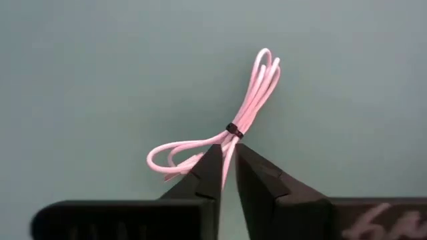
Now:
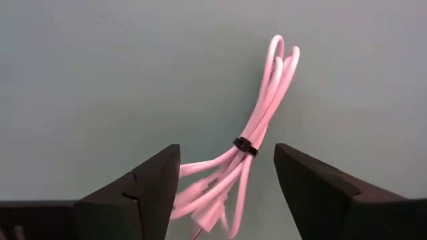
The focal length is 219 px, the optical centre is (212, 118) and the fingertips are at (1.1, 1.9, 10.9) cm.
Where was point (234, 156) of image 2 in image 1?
[225, 137]
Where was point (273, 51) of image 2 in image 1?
[258, 61]
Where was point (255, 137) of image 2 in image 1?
[241, 124]
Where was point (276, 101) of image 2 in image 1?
[258, 97]
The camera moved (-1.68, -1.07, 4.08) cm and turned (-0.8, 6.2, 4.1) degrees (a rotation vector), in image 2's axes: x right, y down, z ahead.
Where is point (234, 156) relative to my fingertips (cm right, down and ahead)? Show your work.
In image 1: (225, 137)
Lens distortion: small
Without the rotation = (225, 137) rotated by (0.8, -6.2, -4.1) degrees = (203, 134)
Parallax in x = 203 - 234 = -31 px
Pixels from centre = 203 - 212 = -9 px
Depth = (focal length * move right - pixels from centre * move ahead) / parallax = (219 * (-1.68) - (-9) * 4.08) / (-31) = (-367.92 - (-36.72)) / (-31) = -331.2 / (-31) = 10.7 cm
Right of the camera = (x - centre x) * depth / focal length = (234 - 212) * 10.7 / 219 = 1.1 cm
Down from the camera = (y - centre y) * depth / focal length = (156 - 118) * 10.7 / 219 = 1.9 cm
From the fingertips = (right, down, depth) - fingertips = (1.1, 1.9, 10.7) - (1.1, 1.9, 10.9) = (0.0, 0.0, -0.2) cm
Is that point where the fingertips would close? yes
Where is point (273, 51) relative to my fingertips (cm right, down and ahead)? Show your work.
In image 1: (258, 61)
Lens distortion: small
Without the rotation = (258, 61) rotated by (0.8, -6.2, -4.1) degrees = (230, 56)
Parallax in x = 230 - 273 = -43 px
Pixels from centre = 230 - 212 = 18 px
Depth = (focal length * move right - pixels from centre * move ahead) / parallax = (219 * (-1.68) - 18 * 4.08) / (-43) = (-367.92 - 73.44) / (-43) = -441.36 / (-43) = 10.3 cm
Right of the camera = (x - centre x) * depth / focal length = (273 - 212) * 10.3 / 219 = 2.9 cm
Down from the camera = (y - centre y) * depth / focal length = (51 - 118) * 10.3 / 219 = -3.2 cm
From the fingertips = (right, down, depth) - fingertips = (2.9, -3.2, 10.3) - (1.1, 1.9, 10.9) = (1.8, -5.1, -0.6) cm
Is that point where the fingertips would close? no
